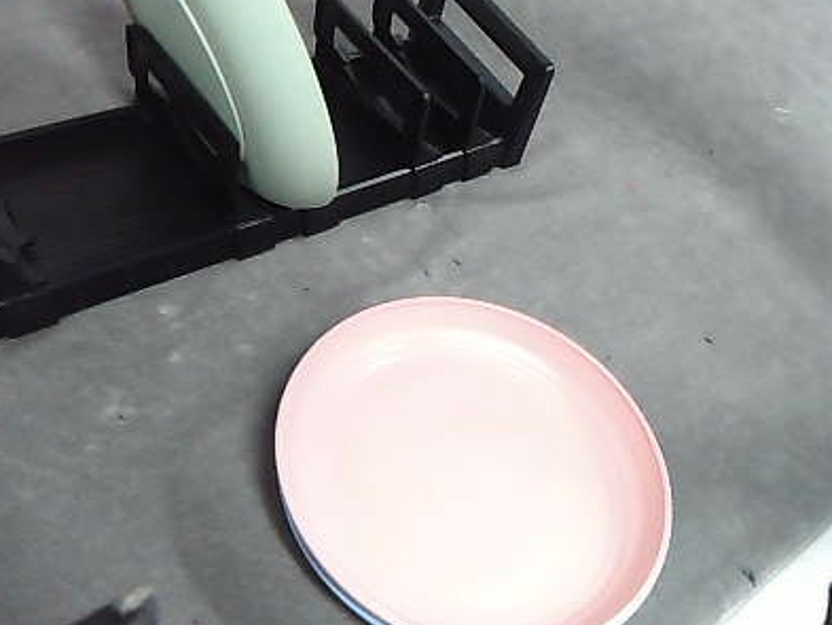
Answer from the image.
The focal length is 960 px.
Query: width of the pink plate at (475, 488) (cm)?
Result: 19.9 cm
